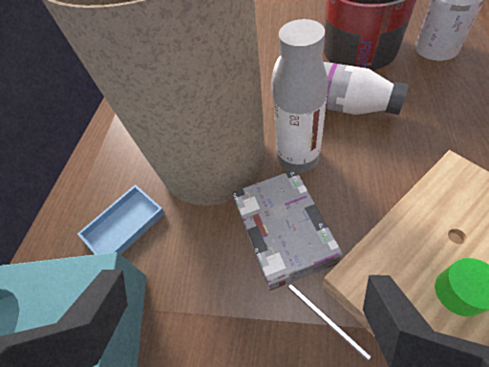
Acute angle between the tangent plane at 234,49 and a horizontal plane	90 degrees
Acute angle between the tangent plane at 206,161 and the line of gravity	2 degrees
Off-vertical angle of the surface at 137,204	90 degrees
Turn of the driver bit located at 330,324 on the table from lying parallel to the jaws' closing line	44 degrees
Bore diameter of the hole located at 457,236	12 millimeters
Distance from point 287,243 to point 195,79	139 millimeters
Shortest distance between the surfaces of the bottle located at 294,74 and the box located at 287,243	12 millimeters
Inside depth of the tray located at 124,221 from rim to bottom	8 millimeters
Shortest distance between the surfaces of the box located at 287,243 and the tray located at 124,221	68 millimeters
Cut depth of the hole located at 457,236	7 millimeters
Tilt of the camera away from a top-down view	34 degrees
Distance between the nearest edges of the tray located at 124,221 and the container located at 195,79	18 millimeters
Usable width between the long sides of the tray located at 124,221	39 millimeters
